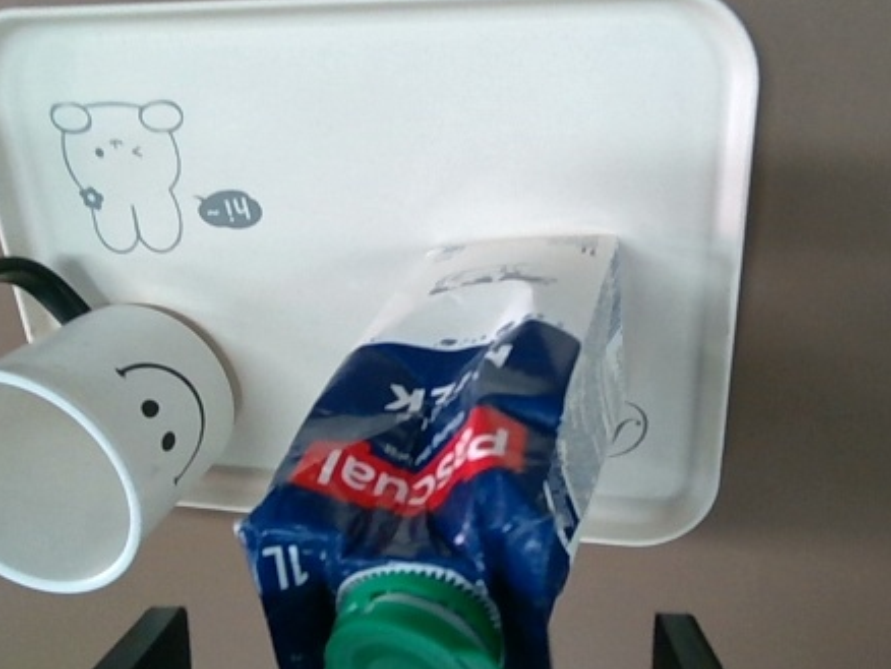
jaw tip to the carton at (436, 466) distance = 4 centimetres
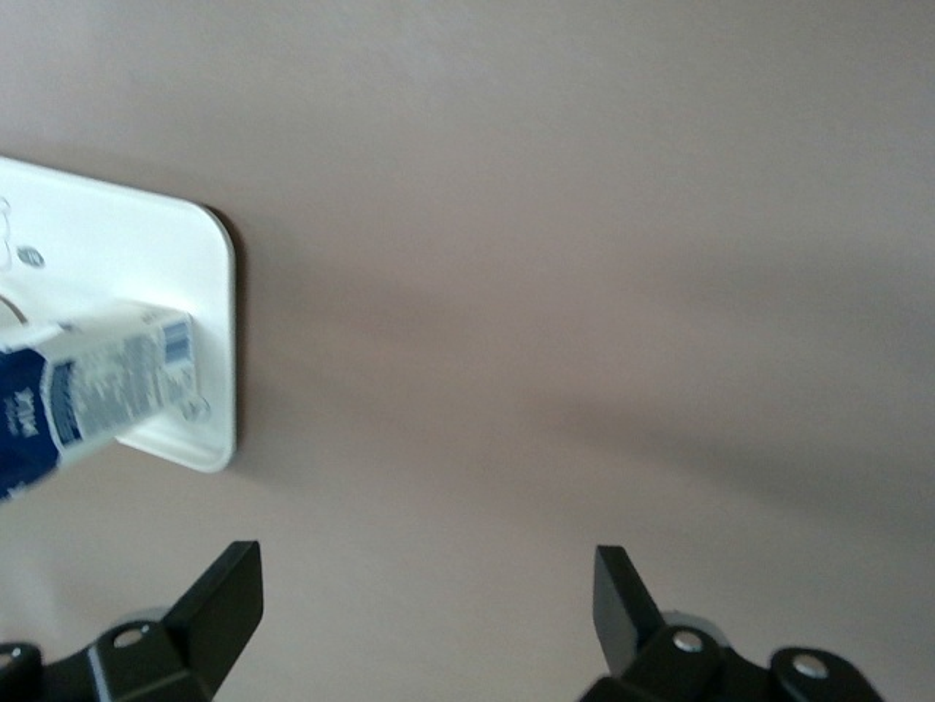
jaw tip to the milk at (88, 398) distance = 31 centimetres
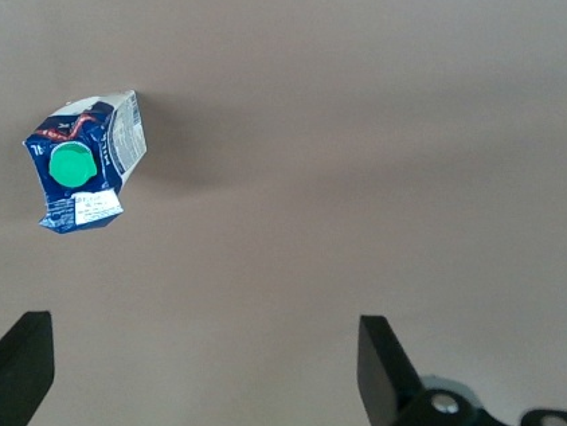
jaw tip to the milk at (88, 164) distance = 25 centimetres
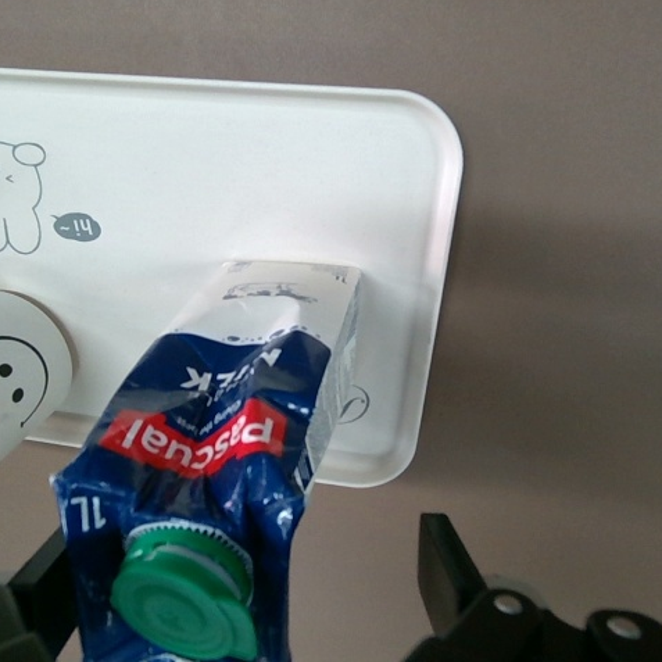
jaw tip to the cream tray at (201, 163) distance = 19 centimetres
